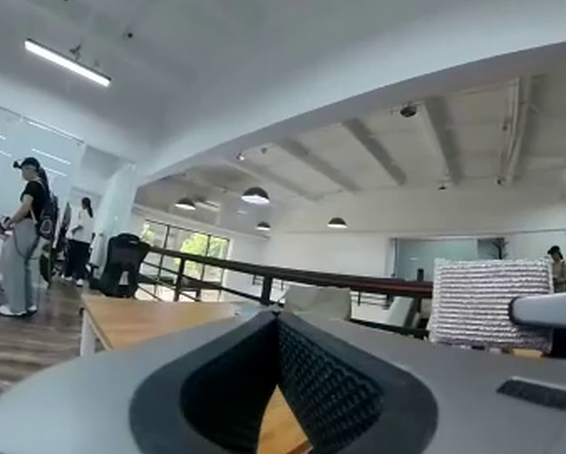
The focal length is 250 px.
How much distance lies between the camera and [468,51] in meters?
1.007

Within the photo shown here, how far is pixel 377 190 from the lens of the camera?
6329 mm

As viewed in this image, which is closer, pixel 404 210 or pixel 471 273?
pixel 471 273

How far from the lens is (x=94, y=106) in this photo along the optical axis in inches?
123.26

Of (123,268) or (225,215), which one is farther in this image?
(225,215)

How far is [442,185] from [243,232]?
5106mm

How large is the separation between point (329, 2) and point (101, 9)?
290.0 centimetres

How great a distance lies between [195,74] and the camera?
3354 millimetres

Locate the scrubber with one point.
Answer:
(488, 304)

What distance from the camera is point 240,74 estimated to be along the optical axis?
254.1 centimetres

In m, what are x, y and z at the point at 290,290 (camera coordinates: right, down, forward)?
(0.037, 0.315, 1.245)

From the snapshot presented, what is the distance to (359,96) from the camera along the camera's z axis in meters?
1.466

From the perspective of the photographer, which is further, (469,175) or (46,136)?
(469,175)

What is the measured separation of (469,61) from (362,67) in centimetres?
70.0

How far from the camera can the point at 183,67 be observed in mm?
3203

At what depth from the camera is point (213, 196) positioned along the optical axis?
6.079m

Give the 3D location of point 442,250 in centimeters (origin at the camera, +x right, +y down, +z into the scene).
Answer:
(381.1, 65.2, 552.8)

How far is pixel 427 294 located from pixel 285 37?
2.551 metres
